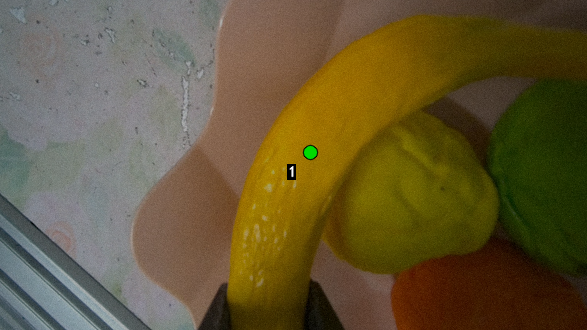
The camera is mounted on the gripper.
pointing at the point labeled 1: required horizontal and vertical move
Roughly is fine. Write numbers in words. Right thirteen millimetres, up fifty-four millimetres
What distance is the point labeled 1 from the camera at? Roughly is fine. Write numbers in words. Seventy millimetres
